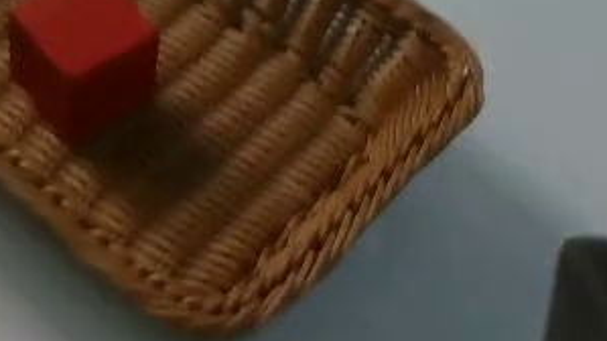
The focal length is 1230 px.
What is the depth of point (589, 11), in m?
0.65
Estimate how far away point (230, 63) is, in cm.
59.7
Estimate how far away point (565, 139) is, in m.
0.59
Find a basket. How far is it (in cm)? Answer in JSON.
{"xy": [445, 80], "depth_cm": 51.9}
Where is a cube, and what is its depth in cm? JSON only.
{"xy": [84, 53], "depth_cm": 53.4}
